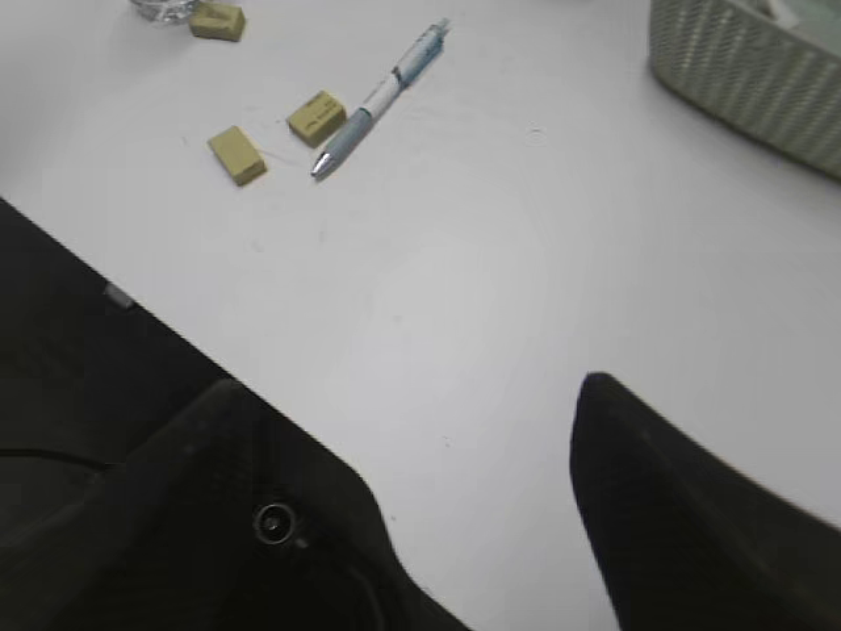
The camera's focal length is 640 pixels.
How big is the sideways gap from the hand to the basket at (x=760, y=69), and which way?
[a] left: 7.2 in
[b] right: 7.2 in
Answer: b
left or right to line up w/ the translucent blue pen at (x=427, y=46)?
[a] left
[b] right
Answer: b
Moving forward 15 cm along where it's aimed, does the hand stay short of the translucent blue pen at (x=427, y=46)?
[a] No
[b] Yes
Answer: b
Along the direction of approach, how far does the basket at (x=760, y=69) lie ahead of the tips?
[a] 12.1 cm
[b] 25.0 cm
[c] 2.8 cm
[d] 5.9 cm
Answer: b
